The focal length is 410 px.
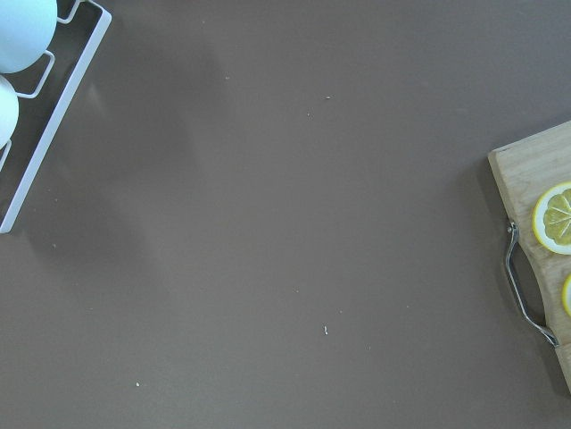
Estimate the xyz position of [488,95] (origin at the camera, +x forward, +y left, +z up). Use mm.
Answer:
(352, -172, 103)

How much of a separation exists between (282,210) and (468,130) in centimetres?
17.4

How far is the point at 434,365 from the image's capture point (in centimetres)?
37.3

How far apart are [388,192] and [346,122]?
0.071 metres

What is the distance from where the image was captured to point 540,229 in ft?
1.106

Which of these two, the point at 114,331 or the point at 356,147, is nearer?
the point at 356,147

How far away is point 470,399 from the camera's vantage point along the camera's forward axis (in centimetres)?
37.3

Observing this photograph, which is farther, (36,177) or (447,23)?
(36,177)

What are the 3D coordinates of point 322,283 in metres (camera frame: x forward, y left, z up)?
(0.375, -0.033, -0.060)

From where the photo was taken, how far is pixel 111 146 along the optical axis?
0.379 m

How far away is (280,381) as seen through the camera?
0.385 metres

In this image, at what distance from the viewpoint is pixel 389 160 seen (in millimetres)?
362

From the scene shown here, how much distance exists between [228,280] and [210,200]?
75 mm

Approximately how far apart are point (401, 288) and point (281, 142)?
0.550 feet

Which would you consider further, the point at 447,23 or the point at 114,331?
the point at 114,331

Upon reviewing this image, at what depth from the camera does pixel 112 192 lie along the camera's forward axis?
38.2cm

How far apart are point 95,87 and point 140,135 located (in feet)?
0.197

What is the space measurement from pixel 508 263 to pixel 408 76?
18.2 centimetres

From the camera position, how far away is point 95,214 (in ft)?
1.262

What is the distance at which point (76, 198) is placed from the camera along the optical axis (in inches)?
15.15

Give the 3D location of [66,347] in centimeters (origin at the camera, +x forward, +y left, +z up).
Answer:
(39.7, 21.0, -12.5)
